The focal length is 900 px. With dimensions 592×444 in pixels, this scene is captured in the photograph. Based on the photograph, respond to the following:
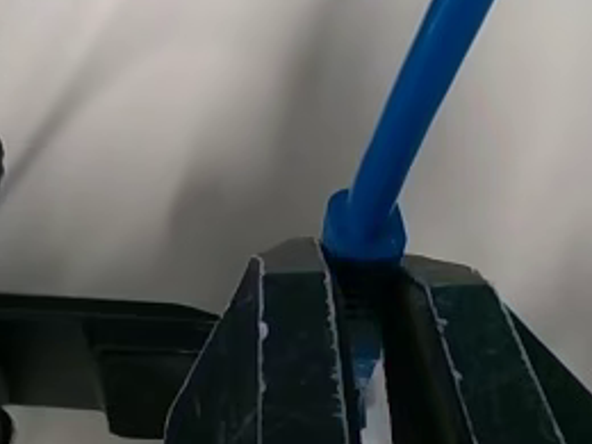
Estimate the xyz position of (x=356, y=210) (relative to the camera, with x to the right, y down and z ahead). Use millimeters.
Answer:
(7, -1, 104)

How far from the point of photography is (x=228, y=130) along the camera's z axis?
8.13 inches

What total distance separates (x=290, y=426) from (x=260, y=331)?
17 mm

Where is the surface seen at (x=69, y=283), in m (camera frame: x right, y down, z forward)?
(-0.054, 0.015, 0.212)

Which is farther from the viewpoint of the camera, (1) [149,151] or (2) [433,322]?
(1) [149,151]

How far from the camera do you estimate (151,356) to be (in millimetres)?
142

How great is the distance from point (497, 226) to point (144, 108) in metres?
0.101

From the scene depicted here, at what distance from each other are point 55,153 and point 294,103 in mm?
71

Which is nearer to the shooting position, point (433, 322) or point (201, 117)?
point (433, 322)

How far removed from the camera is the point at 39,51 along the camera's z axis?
10.05 inches

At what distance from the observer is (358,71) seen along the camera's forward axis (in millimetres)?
194

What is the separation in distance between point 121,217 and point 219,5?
5.8cm

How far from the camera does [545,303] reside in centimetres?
15.1

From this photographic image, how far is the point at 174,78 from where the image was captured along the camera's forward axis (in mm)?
223

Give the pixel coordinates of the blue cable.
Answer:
(474,7)

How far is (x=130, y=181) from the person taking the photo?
8.50 inches

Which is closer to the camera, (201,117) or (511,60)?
(511,60)

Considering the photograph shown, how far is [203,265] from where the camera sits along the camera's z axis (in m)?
0.194
